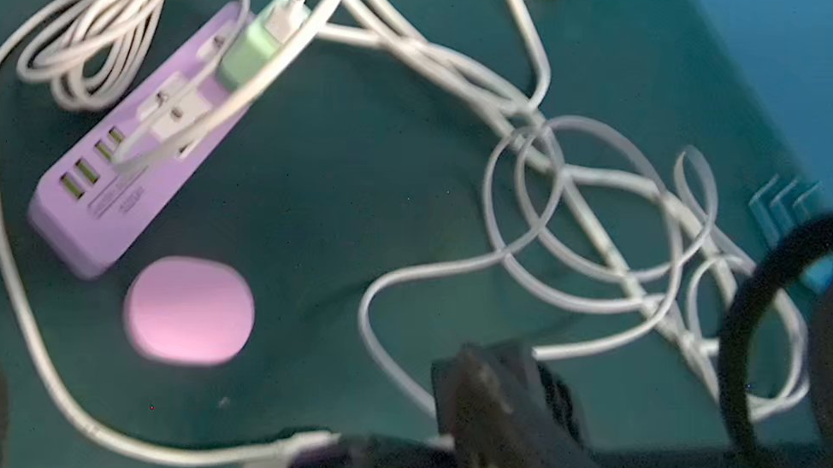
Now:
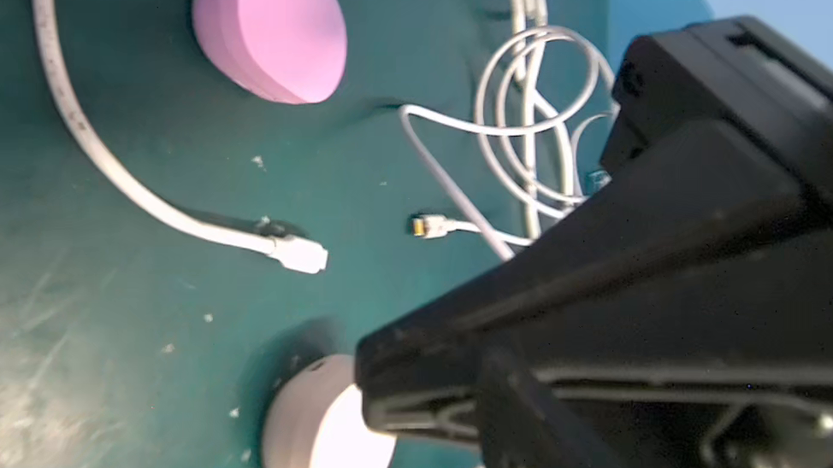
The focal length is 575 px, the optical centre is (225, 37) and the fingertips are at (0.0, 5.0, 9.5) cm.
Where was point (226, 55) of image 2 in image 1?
[149, 354]
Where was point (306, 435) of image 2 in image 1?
out of view
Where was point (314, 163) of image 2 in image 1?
[290, 378]
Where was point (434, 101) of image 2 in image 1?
[425, 250]
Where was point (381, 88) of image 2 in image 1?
[349, 274]
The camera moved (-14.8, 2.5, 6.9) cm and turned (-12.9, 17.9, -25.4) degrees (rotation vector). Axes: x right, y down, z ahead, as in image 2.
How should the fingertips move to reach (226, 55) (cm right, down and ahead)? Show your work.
Same point in image 1: (149, 354)
Lens distortion: small
Without the rotation = (149, 354) rotated by (12.9, -17.9, 25.4) degrees = (-139, 129)
Parallax in x = -139 - 226 = -365 px
Pixels from centre = -139 - 225 = -364 px
Depth = (focal length * move right - pixels from centre * move ahead) / parallax = (575 * (-14.8) - (-364) * 6.9) / (-365) = (-8510 - (-2511.6)) / (-365) = -5998.4 / (-365) = 16.4 cm
Right of the camera = (x - centre x) * depth / focal length = (226 - 225) * 16.4 / 575 = 0.0 cm
Down from the camera = (y - centre y) * depth / focal length = (55 - 37) * 16.4 / 575 = 0.5 cm
From the fingertips = (right, down, depth) - fingertips = (0.0, 0.5, 16.4) - (0.0, 5.0, 9.5) = (0.0, -4.5, 6.9) cm
Would the fingertips close on that exact spot? no
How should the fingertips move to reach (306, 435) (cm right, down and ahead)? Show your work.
Same point in image 1: out of view, so can't triangulate
Estimated depth: about 18.7 cm
Right of the camera: about 2.6 cm
Down from the camera: about 12.1 cm
From the fingertips = (right, down, depth) - fingertips = (2.6, 12.1, 18.7) - (0.0, 5.0, 9.5) = (2.6, 7.1, 9.2) cm
Would the fingertips close on that exact spot? no
